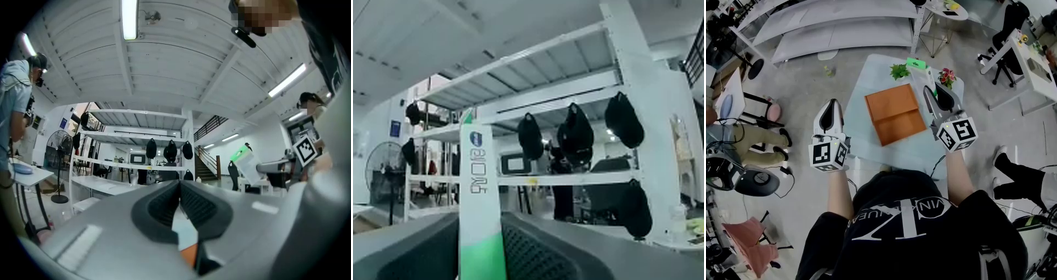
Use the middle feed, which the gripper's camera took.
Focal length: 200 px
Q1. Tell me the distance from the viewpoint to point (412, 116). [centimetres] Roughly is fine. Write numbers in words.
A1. one hundred eighty-one centimetres

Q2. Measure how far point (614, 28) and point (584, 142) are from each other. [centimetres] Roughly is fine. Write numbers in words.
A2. sixty-nine centimetres

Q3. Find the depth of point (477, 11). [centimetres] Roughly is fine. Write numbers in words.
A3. two hundred three centimetres

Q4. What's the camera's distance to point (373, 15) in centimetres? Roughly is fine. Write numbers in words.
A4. one hundred sixty-four centimetres

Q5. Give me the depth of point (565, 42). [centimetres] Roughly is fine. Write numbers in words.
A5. one hundred twenty-one centimetres

